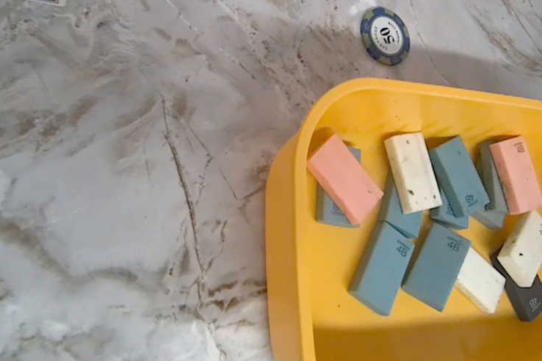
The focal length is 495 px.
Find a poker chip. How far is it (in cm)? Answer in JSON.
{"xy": [383, 35], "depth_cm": 34.1}
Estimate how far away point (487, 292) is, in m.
0.31
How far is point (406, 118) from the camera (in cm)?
28.9
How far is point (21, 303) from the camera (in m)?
0.22
